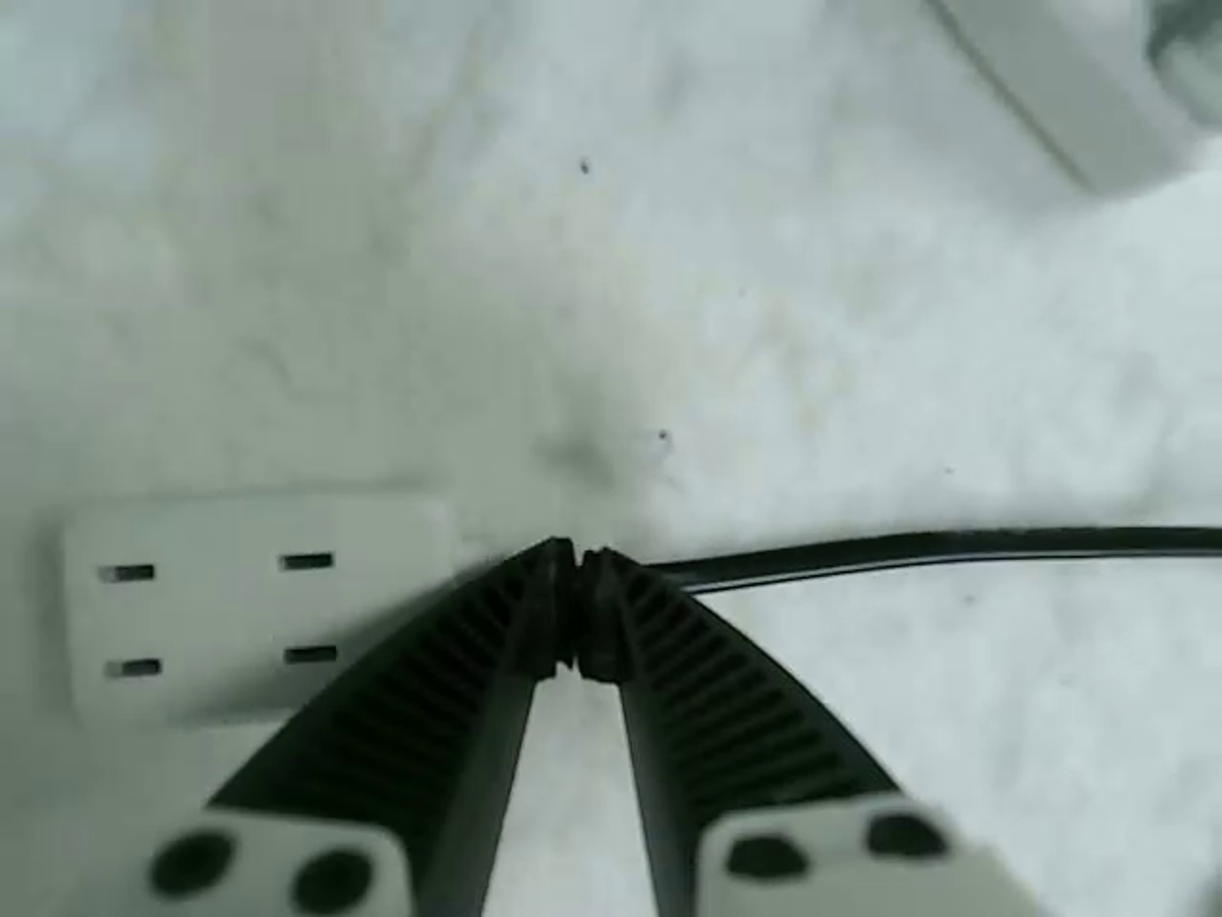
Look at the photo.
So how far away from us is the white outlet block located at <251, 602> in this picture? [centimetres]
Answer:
12.6 cm
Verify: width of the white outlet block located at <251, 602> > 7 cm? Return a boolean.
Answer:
false
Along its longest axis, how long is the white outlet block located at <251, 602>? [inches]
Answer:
2.1 in
